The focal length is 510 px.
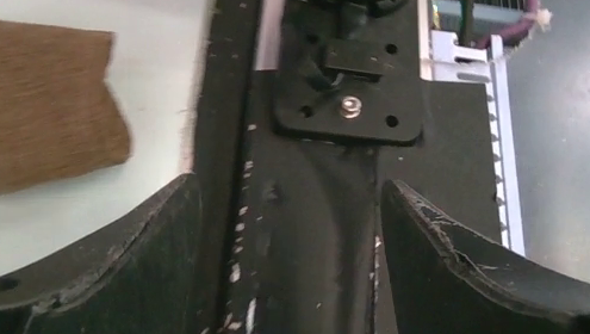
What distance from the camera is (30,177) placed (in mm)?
204

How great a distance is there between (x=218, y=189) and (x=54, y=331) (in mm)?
178

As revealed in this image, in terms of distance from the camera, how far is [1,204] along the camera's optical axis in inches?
8.62

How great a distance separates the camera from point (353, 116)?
0.782 ft

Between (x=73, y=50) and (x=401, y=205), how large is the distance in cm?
17.1

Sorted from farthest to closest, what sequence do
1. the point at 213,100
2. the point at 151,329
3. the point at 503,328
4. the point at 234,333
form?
1. the point at 213,100
2. the point at 234,333
3. the point at 151,329
4. the point at 503,328

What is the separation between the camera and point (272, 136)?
240 mm

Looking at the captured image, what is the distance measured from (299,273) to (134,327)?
0.429 ft

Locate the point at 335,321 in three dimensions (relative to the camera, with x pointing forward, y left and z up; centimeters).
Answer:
(21.4, -1.7, -6.3)

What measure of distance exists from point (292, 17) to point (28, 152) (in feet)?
0.447

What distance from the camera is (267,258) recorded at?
0.220 metres

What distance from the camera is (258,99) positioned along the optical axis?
24.6 centimetres

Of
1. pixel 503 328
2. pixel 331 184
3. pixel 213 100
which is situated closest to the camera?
pixel 503 328

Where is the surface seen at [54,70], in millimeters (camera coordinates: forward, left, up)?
(217, 104, 41)

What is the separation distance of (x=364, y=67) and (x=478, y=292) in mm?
181

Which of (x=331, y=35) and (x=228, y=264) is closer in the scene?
(x=228, y=264)

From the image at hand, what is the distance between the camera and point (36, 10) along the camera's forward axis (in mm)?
254

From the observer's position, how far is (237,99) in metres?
0.264

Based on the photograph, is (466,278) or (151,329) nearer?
(466,278)

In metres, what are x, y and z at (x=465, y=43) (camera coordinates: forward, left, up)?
(0.273, -0.092, 0.067)

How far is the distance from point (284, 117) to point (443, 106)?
8.1 cm

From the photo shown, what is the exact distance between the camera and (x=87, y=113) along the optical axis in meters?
0.220

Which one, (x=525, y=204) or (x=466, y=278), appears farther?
(x=525, y=204)
